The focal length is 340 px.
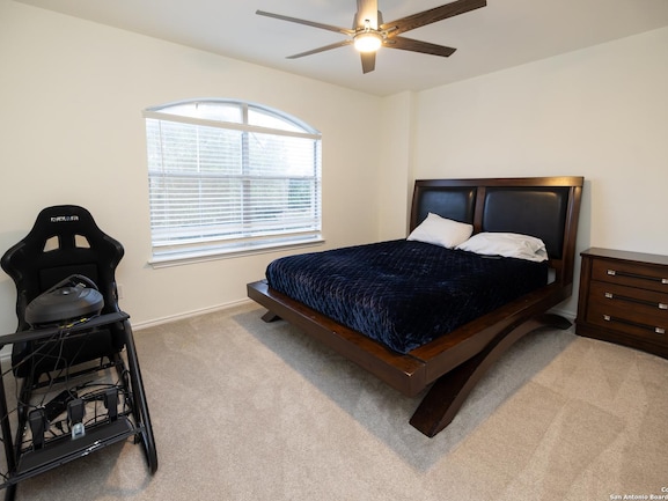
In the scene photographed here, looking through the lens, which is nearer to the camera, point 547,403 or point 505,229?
point 547,403

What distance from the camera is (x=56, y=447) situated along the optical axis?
152cm

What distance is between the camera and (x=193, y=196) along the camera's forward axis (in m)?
3.40

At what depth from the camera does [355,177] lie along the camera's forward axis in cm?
458

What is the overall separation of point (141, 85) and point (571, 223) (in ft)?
13.2

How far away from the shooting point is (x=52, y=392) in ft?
7.39

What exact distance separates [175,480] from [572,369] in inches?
103

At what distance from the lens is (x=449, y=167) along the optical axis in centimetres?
425

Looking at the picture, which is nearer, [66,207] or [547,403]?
[547,403]

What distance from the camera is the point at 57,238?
2611 mm

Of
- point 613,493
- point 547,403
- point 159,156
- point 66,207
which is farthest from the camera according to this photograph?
point 159,156

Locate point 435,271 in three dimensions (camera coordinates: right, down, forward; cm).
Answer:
(79, 16, 265)

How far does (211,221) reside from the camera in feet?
11.6

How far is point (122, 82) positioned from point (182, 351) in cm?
225

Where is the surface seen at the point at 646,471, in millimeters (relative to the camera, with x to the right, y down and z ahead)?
(1462, 1033, 1576)

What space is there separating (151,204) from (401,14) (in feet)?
8.55

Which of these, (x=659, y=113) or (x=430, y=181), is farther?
(x=430, y=181)

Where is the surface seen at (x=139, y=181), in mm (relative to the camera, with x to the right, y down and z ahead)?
(-1701, -609, 3041)

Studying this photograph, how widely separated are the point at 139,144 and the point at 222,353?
1.93 meters

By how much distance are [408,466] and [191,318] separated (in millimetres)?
2527

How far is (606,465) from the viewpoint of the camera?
5.29 feet

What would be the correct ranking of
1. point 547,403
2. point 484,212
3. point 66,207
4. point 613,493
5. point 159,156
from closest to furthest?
1. point 613,493
2. point 547,403
3. point 66,207
4. point 159,156
5. point 484,212

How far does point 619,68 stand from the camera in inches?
114
